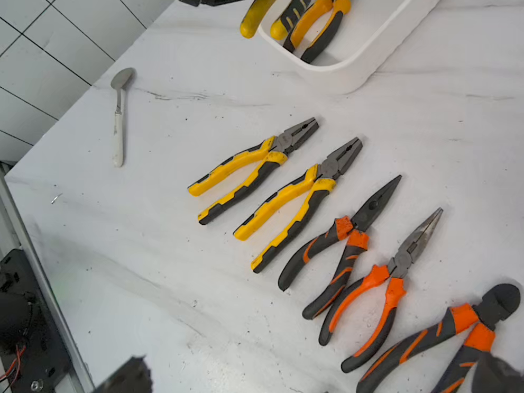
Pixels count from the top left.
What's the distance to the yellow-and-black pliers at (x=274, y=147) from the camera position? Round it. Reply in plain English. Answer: The yellow-and-black pliers at (x=274, y=147) sits about 17 in away.
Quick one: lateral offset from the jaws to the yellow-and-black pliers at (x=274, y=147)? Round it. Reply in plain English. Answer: 2 in to the left, roughly.
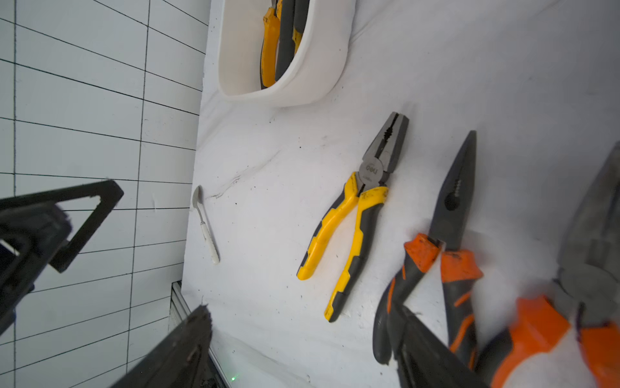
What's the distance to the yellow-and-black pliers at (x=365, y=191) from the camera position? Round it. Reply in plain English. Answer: The yellow-and-black pliers at (x=365, y=191) sits about 7 in away.
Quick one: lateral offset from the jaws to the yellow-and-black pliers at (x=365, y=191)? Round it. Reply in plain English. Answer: 2 in to the right, roughly.
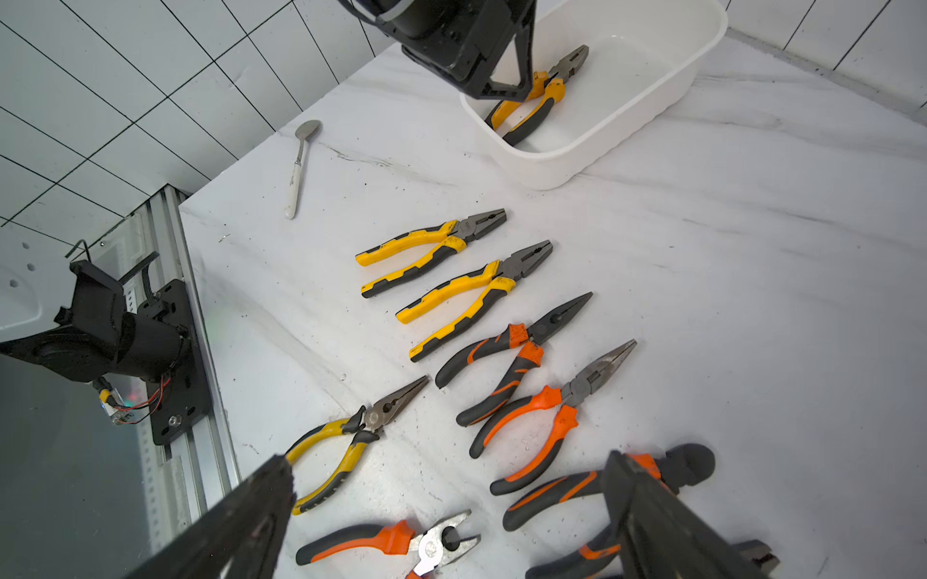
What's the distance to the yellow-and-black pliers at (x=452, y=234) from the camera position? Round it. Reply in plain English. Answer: The yellow-and-black pliers at (x=452, y=234) sits about 14 in away.
